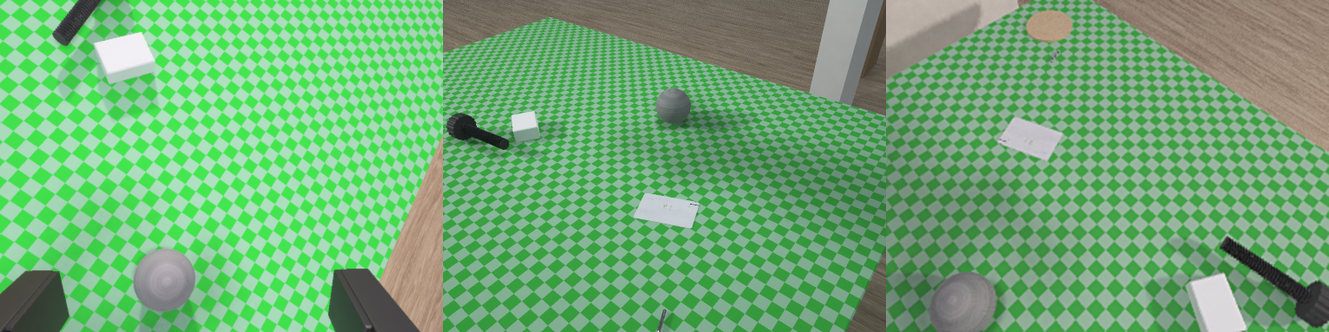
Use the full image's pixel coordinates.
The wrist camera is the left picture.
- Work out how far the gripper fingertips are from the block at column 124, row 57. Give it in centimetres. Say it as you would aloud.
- thirty-seven centimetres
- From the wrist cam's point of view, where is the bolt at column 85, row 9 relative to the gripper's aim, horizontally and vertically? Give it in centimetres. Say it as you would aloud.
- sixteen centimetres to the left and fourteen centimetres up
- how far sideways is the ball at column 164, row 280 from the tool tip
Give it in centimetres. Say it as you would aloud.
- five centimetres to the left
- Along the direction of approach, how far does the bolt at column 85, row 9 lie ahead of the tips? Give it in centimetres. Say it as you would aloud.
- thirty-five centimetres
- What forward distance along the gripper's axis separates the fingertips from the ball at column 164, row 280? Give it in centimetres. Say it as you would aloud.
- eighteen centimetres
